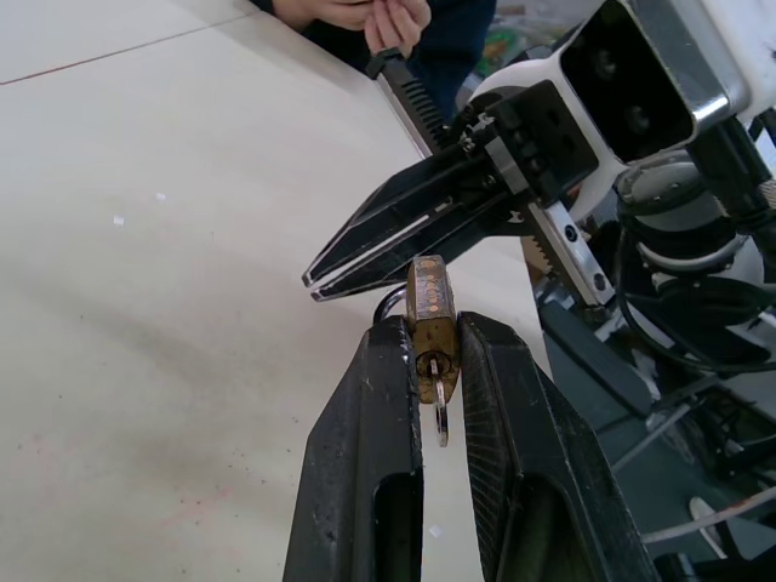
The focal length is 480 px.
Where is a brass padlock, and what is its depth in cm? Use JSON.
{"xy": [431, 317], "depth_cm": 9.7}
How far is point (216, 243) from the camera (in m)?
0.259
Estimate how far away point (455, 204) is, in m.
0.146
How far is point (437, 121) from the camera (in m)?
0.171
